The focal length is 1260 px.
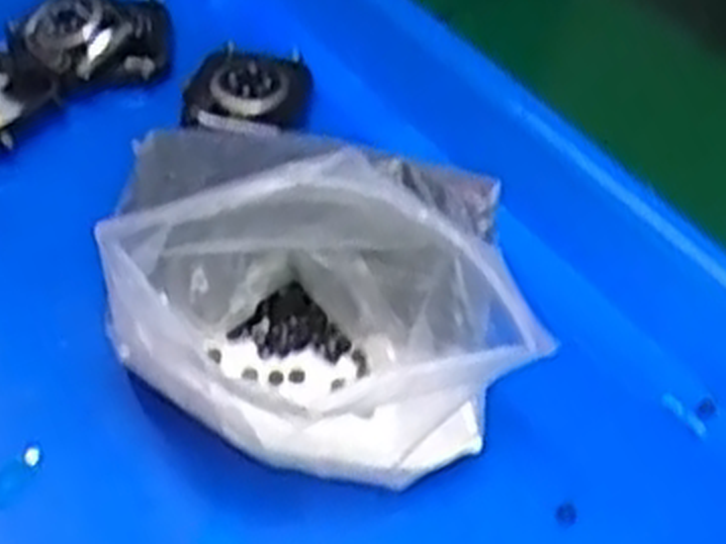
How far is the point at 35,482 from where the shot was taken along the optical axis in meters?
0.305

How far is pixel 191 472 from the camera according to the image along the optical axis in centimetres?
30.3

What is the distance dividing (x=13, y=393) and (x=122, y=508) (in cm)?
4.8

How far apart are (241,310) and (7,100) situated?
0.125 m

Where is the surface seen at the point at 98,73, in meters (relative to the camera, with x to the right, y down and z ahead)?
(-0.084, -0.063, 0.397)

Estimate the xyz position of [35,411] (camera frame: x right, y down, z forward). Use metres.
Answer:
(-0.084, 0.036, 0.319)

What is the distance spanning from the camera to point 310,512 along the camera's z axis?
0.291m

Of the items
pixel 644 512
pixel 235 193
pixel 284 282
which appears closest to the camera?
pixel 235 193

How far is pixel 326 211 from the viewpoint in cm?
31.0

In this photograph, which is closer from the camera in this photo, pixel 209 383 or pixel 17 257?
pixel 209 383

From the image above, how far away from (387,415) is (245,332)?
0.062 metres

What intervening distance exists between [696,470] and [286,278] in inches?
4.54

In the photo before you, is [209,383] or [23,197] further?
[23,197]

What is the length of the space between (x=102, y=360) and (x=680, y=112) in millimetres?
1837

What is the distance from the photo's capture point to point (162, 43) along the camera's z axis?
40.7 centimetres

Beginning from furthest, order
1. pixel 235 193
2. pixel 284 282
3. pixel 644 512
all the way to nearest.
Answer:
pixel 284 282
pixel 644 512
pixel 235 193

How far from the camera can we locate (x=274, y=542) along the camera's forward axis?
0.951 feet

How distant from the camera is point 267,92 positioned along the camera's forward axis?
390 millimetres

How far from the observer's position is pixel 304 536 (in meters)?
0.289

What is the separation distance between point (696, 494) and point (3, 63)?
0.250 metres

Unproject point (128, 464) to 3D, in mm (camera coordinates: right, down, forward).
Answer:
(-58, 47, 308)

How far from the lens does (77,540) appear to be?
296 mm

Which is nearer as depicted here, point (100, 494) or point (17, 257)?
point (100, 494)
